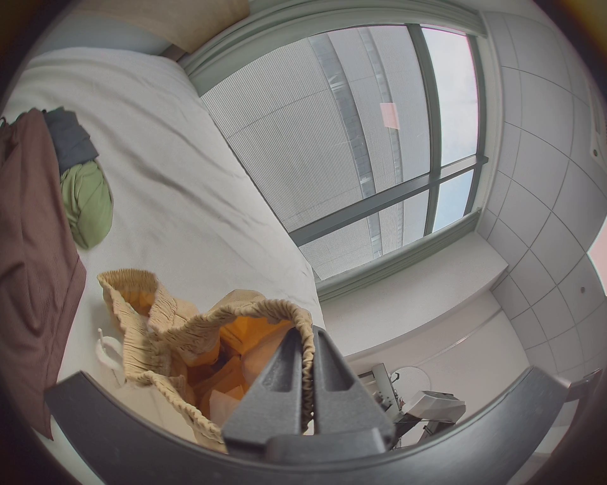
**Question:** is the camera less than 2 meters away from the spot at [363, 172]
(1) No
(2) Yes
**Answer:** 2

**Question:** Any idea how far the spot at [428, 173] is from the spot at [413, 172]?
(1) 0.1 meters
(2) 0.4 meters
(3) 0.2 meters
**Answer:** 3

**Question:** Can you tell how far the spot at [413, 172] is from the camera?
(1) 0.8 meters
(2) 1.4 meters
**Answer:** 2

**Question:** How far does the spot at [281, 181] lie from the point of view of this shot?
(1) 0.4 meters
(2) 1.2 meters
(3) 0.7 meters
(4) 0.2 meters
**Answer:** 2

